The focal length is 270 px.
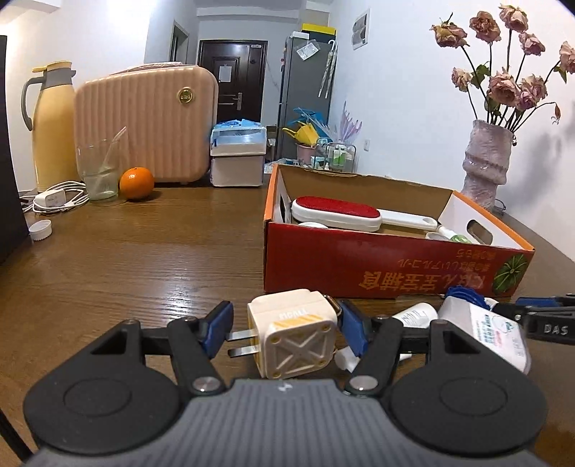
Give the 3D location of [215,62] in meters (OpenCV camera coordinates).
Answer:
(-1.204, -3.027, 3.756)

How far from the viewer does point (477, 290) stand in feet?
0.795

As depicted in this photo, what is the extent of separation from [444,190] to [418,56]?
1.199 meters

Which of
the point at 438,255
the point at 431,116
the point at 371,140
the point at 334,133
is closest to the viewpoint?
the point at 438,255

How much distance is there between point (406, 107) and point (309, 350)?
1.559 m

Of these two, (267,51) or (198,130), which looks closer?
(198,130)

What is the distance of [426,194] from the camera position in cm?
42.1

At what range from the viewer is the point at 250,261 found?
0.937 ft

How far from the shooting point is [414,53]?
1098 mm

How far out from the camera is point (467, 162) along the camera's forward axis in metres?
0.568

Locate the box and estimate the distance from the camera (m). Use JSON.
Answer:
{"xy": [377, 268], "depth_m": 0.224}

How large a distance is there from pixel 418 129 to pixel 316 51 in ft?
6.545

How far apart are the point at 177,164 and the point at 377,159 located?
150.1 cm

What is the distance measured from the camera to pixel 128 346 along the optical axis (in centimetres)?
7.3

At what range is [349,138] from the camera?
86.31 inches

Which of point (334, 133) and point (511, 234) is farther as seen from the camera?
point (334, 133)

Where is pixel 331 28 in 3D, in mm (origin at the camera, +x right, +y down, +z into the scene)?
(533, -2467, 2388)

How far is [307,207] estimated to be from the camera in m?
0.363
